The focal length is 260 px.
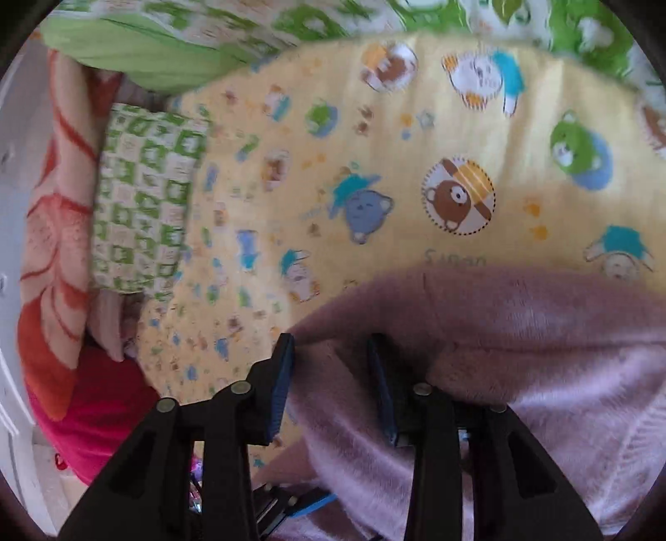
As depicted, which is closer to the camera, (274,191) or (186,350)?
(274,191)

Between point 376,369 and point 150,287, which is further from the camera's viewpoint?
point 150,287

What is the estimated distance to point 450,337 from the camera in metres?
0.079

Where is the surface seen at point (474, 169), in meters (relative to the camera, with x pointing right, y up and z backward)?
(0.054, 0.039, -0.079)

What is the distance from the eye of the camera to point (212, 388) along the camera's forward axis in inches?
11.71

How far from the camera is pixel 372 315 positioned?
10.1 centimetres

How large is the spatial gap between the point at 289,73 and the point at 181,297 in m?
0.361

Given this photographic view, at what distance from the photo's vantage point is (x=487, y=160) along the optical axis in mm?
75

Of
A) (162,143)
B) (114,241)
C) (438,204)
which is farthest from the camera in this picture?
(114,241)

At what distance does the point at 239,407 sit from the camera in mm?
64

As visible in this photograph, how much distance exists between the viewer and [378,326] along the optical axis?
0.101 meters

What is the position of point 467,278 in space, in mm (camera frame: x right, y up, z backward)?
(45, -1, -75)

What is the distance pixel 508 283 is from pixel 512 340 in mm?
18

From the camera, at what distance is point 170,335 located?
0.419m

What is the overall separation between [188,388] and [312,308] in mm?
364

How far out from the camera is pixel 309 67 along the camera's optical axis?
12.1 cm

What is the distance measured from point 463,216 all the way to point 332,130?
8.1 cm
